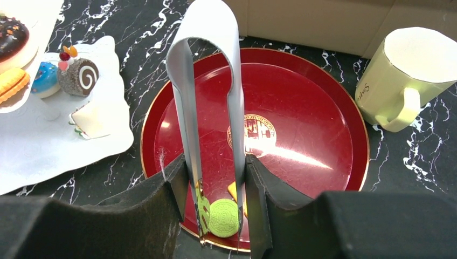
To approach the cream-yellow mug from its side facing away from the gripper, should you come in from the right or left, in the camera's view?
right
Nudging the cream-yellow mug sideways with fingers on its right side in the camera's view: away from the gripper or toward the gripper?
toward the gripper
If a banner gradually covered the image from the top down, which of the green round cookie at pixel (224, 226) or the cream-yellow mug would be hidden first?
the cream-yellow mug
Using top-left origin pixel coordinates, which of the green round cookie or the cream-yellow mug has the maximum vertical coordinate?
the green round cookie
